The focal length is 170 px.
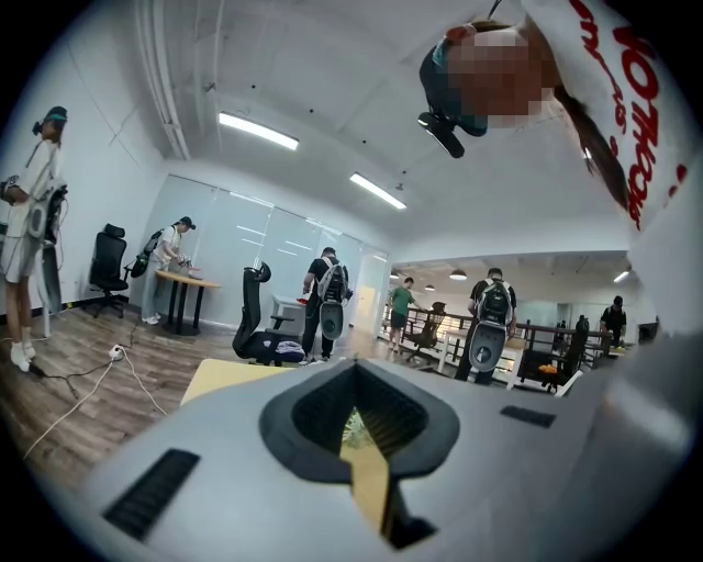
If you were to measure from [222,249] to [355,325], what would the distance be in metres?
3.194

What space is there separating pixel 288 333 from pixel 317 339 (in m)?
1.908

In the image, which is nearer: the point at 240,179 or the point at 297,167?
the point at 240,179

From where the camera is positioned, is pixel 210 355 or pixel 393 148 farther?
pixel 393 148

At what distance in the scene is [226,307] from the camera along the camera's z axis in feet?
8.066

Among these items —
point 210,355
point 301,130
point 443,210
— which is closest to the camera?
point 210,355

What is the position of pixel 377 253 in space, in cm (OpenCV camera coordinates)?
(65.2, -70.9, 423.9)

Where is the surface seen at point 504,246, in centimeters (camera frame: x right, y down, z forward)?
(267.5, -59.5, 227.7)

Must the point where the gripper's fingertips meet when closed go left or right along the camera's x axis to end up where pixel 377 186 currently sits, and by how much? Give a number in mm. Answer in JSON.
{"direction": "right", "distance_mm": 400}

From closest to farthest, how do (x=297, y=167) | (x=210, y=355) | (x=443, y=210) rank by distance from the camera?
(x=210, y=355)
(x=297, y=167)
(x=443, y=210)

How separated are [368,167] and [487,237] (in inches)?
104.85

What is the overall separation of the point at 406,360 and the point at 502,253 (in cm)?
258.0

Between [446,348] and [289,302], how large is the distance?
7.185 feet

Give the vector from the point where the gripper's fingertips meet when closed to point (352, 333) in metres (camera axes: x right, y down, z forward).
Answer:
(-0.011, 1.286, 3.965)

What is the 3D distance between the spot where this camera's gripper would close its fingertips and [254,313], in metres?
1.390

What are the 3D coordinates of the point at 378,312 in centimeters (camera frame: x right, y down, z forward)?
(68.4, 83.8, 424.5)

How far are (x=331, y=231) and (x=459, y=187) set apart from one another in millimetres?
2965

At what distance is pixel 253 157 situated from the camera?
2515mm

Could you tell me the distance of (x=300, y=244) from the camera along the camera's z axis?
313.8 centimetres

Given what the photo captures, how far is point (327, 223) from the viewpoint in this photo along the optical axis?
343.7cm

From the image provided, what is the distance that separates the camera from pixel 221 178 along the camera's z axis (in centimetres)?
225.7

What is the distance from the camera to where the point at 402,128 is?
81.98 inches

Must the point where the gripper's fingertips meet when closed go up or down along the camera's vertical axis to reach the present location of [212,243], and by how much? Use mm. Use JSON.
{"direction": "up", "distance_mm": 681}

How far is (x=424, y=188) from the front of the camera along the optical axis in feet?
10.671

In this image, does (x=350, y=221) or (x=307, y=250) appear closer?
(x=307, y=250)

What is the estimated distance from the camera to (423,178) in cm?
300.4

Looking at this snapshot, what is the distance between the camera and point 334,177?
3.351 metres
